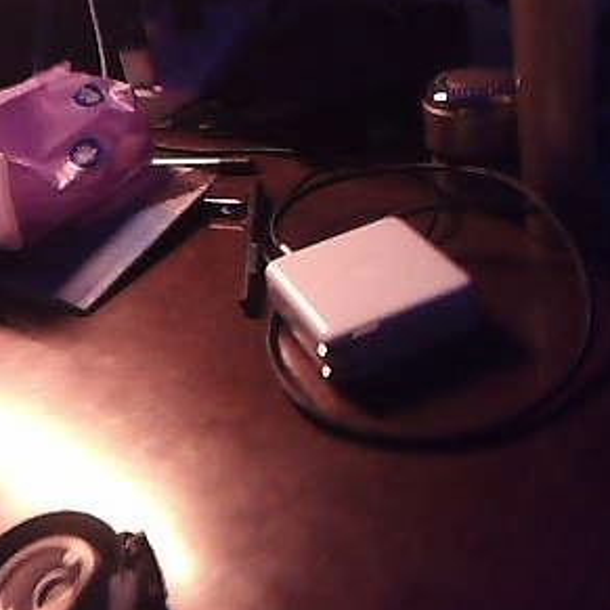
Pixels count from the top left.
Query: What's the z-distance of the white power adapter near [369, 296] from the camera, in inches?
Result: 17.6
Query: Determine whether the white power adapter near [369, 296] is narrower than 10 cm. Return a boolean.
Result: True
